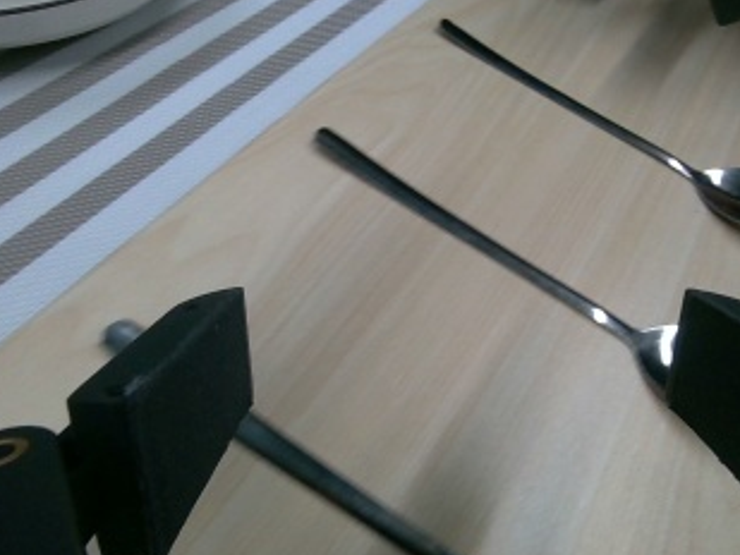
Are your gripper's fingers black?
Yes, both of the visible gripper fingers are black.
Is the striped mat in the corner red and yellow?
No, it's white and grey-brown.
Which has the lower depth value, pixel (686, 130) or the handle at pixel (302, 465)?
The closer one is the handle at pixel (302, 465).
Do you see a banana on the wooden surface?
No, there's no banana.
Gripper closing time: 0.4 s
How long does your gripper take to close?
0.4 s
